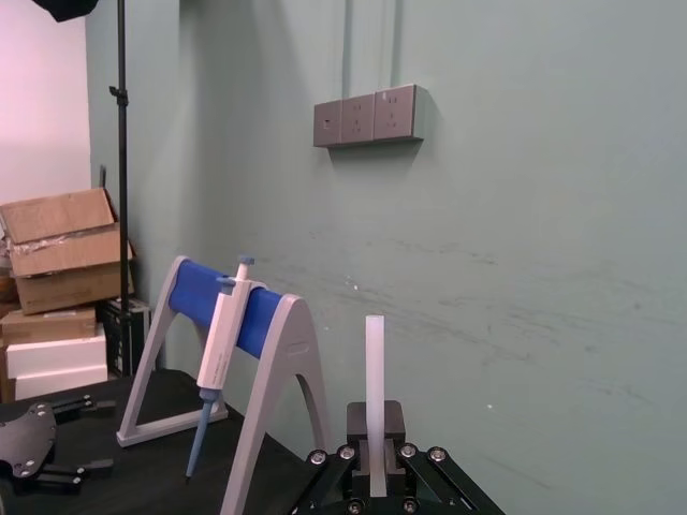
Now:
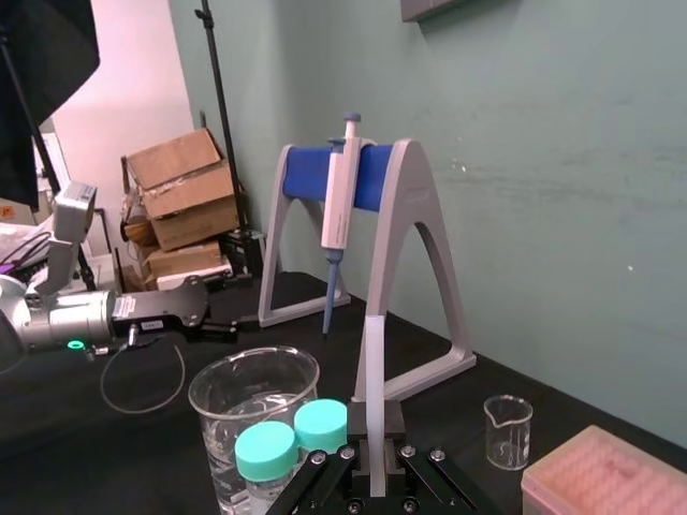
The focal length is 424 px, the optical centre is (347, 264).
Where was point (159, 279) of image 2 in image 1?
[10, 347]
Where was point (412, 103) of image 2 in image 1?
[315, 217]
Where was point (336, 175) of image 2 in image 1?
[221, 316]
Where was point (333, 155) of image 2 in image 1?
[221, 295]
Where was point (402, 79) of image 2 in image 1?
[308, 193]
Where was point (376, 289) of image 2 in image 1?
[246, 441]
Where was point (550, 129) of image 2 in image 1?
[431, 270]
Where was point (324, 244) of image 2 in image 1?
[200, 383]
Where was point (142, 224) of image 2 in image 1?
[2, 278]
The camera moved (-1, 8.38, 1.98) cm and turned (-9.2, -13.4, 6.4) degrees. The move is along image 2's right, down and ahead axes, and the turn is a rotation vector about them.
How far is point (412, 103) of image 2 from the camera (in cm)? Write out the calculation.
Match in image 1: (315, 217)
Lens distortion: small
With the camera's turn undone = (315, 217) rotated by (9.2, 13.4, -6.4) degrees = (406, 144)
Shift in y = 144 - 103 = 41 px
Pixels from centre = 144 - 264 = -120 px
Depth = (focal length * move down - pixels from centre * move ahead) / shift = (424 * 8.38 - (-120) * 1.98) / 41 = (3553.12 - (-237.6)) / 41 = 3790.72 / 41 = 92.5 cm
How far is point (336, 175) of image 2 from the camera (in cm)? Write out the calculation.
Match in image 1: (221, 316)
Lens distortion: small
With the camera's turn undone = (221, 316) rotated by (9.2, 13.4, -6.4) degrees = (327, 254)
Shift in y = 254 - 175 = 79 px
Pixels from centre = 254 - 264 = -10 px
Depth = (focal length * move down - pixels from centre * move ahead) / shift = (424 * 8.38 - (-10) * 1.98) / 79 = (3553.12 - (-19.8)) / 79 = 3572.92 / 79 = 45.2 cm
